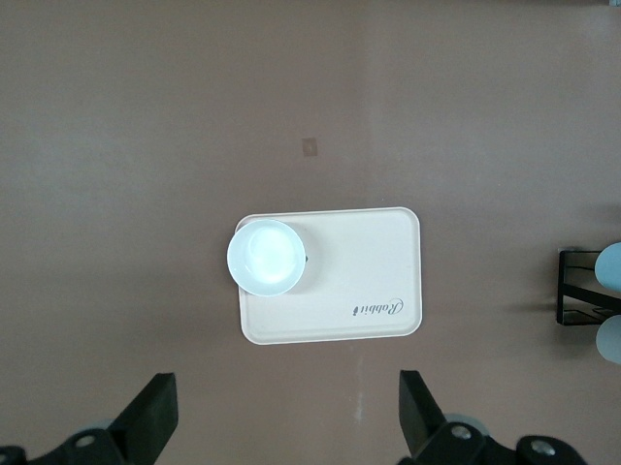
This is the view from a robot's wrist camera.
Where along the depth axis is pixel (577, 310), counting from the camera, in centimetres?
64.8 centimetres
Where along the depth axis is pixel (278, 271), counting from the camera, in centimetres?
60.8 centimetres
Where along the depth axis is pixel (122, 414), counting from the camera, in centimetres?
11.7 centimetres
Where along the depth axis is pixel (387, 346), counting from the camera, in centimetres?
64.7 centimetres
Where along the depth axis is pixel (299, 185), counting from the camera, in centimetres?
61.9 centimetres
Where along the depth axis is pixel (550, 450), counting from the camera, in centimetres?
9.3 centimetres
